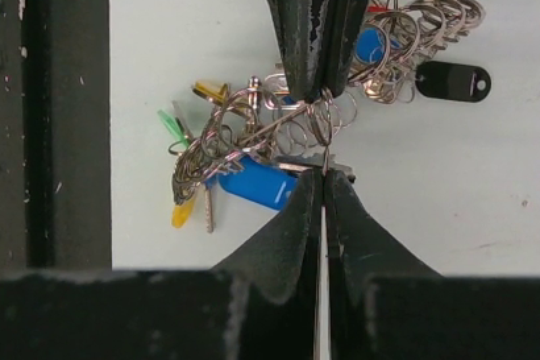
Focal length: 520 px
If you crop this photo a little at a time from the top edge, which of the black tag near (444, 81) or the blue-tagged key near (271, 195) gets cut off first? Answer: The black tag
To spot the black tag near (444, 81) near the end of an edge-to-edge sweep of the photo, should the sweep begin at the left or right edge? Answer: Left
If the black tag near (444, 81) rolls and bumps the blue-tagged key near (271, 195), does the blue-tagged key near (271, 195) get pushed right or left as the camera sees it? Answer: Left
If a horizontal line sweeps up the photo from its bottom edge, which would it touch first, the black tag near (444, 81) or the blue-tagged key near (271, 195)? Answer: The blue-tagged key
